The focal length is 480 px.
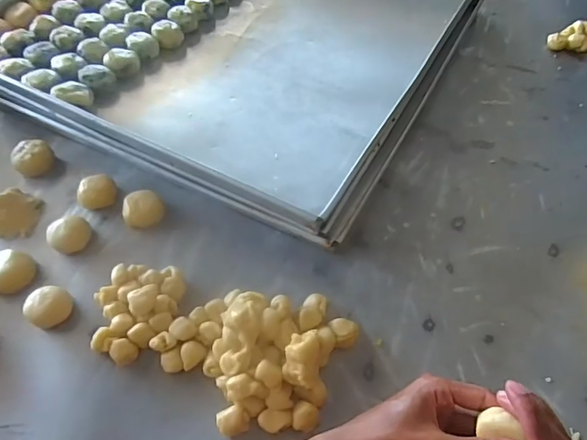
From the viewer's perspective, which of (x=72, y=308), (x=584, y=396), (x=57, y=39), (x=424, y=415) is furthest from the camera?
(x=57, y=39)

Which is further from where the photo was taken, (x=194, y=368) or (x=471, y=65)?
(x=471, y=65)

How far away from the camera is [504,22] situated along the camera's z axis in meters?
0.697

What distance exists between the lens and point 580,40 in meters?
0.638

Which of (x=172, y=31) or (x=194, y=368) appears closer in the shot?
(x=194, y=368)

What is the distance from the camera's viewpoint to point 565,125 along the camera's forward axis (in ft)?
1.845

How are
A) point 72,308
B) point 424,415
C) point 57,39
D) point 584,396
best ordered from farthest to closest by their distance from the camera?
point 57,39
point 72,308
point 584,396
point 424,415

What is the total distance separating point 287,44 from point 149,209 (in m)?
0.292

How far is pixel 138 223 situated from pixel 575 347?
17.35 inches

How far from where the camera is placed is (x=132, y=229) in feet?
1.719

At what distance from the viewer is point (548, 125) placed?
56.4 cm

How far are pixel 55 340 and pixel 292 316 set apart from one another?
0.211 meters

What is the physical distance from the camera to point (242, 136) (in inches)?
21.26

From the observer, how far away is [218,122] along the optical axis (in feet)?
1.807

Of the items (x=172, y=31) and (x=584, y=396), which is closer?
(x=584, y=396)

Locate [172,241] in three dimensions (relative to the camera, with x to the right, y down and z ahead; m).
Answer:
(-0.123, 0.022, 0.515)

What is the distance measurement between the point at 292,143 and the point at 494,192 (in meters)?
0.229

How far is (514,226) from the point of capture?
1.600ft

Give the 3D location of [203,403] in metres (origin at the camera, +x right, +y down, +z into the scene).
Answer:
(-0.074, 0.154, 0.414)

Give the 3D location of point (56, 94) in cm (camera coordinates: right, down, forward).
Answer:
(-24.8, -13.3, 54.2)

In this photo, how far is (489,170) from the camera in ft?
1.753

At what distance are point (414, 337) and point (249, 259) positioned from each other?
17.9 centimetres

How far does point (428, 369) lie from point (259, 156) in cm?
27.6
